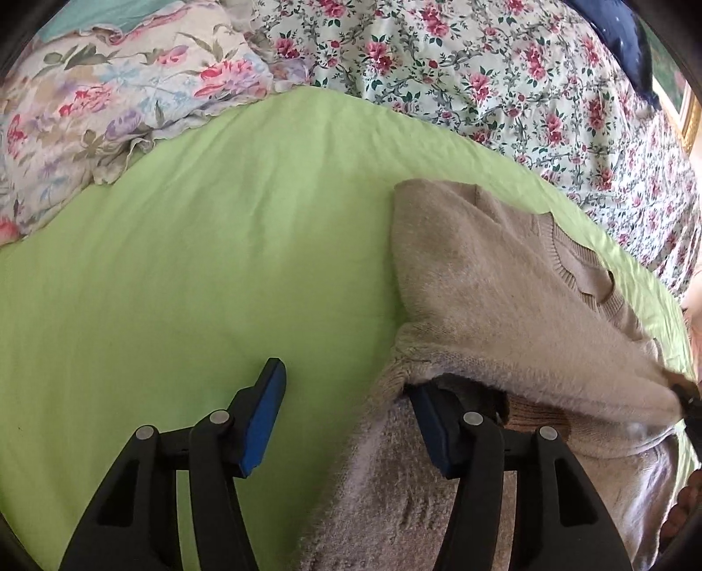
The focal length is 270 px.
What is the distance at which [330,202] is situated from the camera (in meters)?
0.180

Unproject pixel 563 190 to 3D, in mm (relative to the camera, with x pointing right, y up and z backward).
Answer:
(382, 183, -334)

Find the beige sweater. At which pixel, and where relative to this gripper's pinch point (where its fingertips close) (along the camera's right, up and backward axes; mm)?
(492,281), offset (86, 43, -12)

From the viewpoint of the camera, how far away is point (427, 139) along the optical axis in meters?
0.276

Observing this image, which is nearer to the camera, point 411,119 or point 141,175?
point 141,175

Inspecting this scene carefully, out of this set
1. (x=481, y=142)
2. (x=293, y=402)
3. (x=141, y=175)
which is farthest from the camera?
(x=481, y=142)

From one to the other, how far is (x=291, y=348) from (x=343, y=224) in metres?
0.090

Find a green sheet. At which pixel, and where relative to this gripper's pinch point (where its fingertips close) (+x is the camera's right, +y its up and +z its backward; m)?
(184, 272), offset (-0.087, 0.047, 0.003)

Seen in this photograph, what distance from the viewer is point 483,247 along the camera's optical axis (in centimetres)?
16.1

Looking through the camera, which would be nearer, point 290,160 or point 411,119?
point 290,160

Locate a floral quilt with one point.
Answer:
(505,75)

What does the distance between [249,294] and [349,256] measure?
0.062 meters

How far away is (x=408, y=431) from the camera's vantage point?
9.8 centimetres

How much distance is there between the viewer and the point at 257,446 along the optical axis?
7.2 cm

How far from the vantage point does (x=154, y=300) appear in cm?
11.5

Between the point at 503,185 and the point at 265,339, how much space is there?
31.0 cm

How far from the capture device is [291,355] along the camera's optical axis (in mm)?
118

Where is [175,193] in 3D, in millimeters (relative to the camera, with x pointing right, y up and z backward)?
(-124, 74, -160)

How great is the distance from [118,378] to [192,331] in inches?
1.81

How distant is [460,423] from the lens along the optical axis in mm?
72
